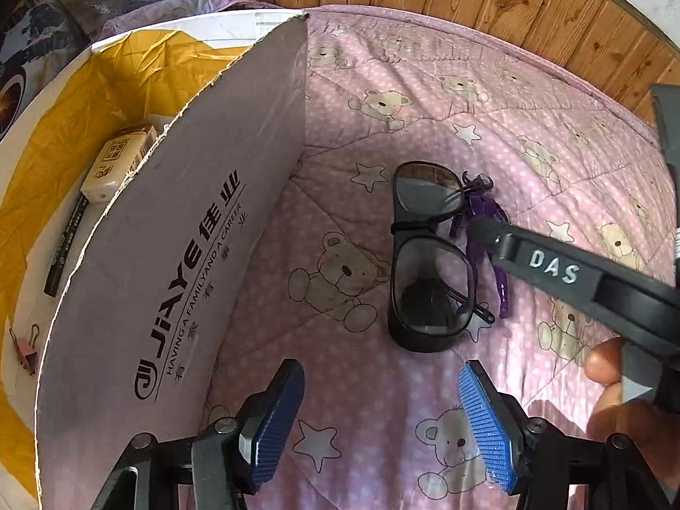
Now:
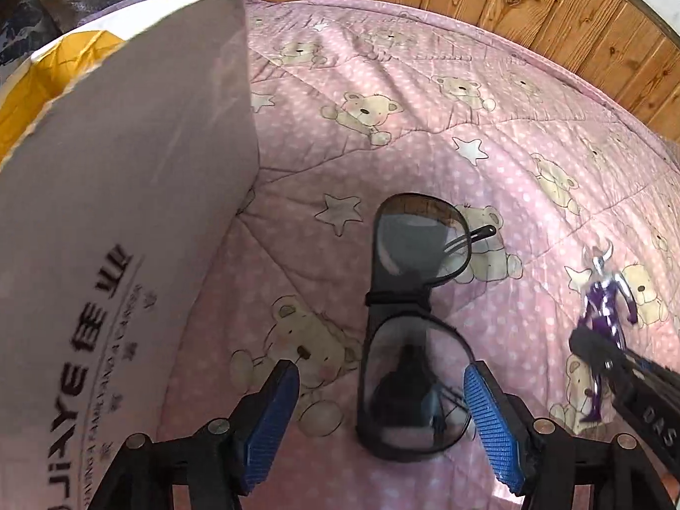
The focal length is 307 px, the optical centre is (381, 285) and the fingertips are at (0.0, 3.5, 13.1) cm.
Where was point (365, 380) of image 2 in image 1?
[394, 287]
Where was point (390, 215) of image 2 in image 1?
[406, 178]
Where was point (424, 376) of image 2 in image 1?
[437, 284]
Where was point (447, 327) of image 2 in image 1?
[451, 245]
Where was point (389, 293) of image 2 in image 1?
[407, 222]
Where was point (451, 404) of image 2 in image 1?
[458, 303]
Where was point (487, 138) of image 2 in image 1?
[481, 124]
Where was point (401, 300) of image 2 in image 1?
[416, 227]
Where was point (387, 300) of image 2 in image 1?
[406, 227]
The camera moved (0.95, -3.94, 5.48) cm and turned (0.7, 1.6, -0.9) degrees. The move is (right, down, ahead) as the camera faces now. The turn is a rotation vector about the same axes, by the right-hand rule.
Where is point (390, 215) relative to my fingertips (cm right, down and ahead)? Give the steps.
Same point in image 1: (406, 178)
Lens distortion: too large to triangulate
Estimated depth ≈ 15.6 cm
Right of the camera = (x - centre x) * depth / focal length = (390 - 381) * 15.6 / 307 = 0.5 cm
Down from the camera = (y - centre y) * depth / focal length = (215 - 285) * 15.6 / 307 = -3.6 cm
Offset = (right, down, depth) - fingertips = (0.5, -3.6, 15.6) - (0.0, 3.5, 13.1) = (0.5, -7.1, 2.5) cm
Between the fingers? no
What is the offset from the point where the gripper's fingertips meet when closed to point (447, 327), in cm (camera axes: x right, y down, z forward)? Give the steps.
Same point in image 1: (451, 245)
Lens distortion: small
Without the rotation = (451, 245) rotated by (-0.7, -1.6, 0.9) degrees = (443, 250)
Disparity in y = 250 - 327 = -77 px
Pixels from centre = 250 - 285 = -35 px
Depth = (focal length * move down - pixels from centre * move ahead) / disparity = (307 * (-3.94) - (-35) * 5.48) / (-77) = (-1209.58 - (-191.8)) / (-77) = -1017.78 / (-77) = 13.2 cm
Right of the camera = (x - centre x) * depth / focal length = (447 - 381) * 13.2 / 307 = 2.8 cm
Down from the camera = (y - centre y) * depth / focal length = (327 - 285) * 13.2 / 307 = 1.8 cm
Offset = (right, down, depth) - fingertips = (2.8, 1.8, 13.2) - (0.0, 3.5, 13.1) = (2.8, -1.7, 0.1) cm
Between the fingers? maybe
